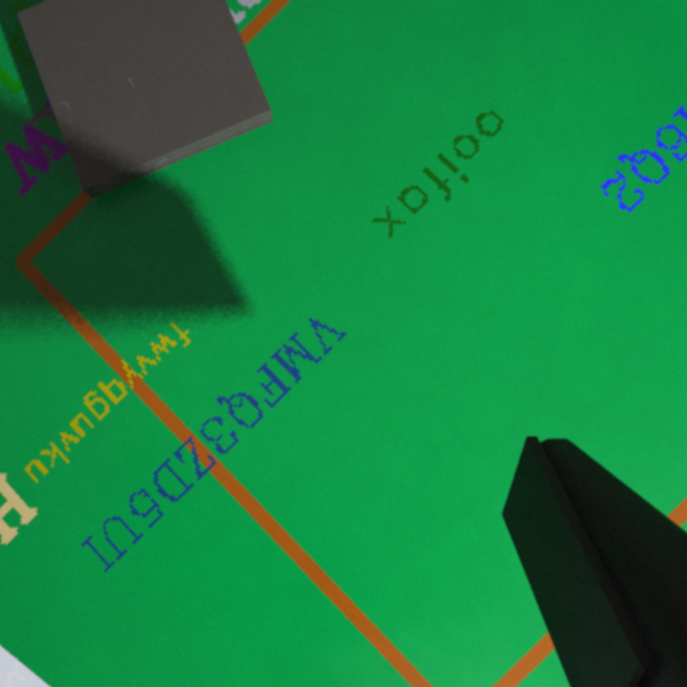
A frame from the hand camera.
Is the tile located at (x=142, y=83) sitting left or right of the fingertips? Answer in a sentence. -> Relative to the end effector, the tile located at (x=142, y=83) falls on the left.
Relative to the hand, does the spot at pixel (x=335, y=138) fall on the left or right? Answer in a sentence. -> To bring the tool in line with the spot at pixel (x=335, y=138), nudge it right.
